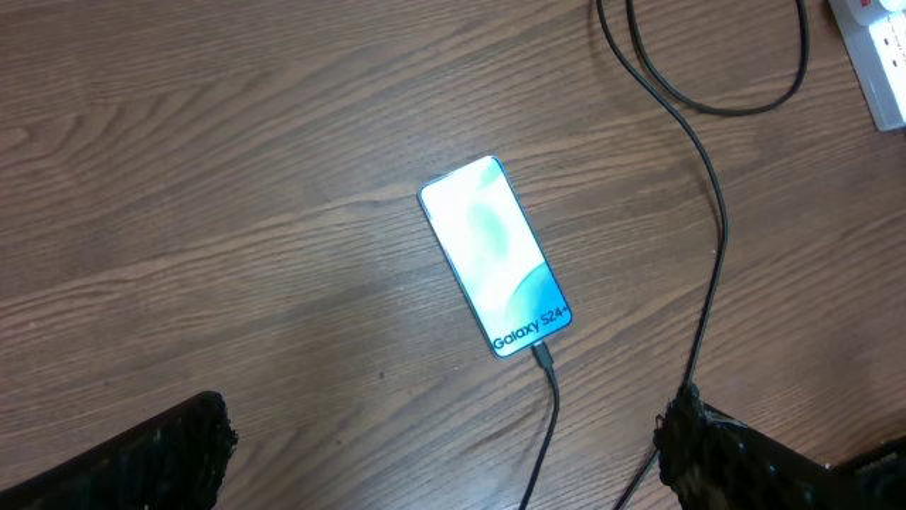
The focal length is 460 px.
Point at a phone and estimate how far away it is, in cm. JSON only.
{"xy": [470, 203], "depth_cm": 38.4}
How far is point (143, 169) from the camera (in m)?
0.36
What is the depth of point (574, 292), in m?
0.40
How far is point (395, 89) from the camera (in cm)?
38.9
